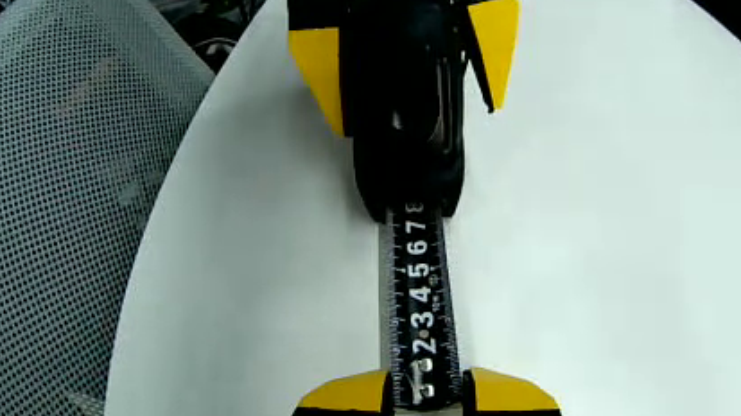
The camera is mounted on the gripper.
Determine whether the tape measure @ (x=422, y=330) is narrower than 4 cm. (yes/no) yes
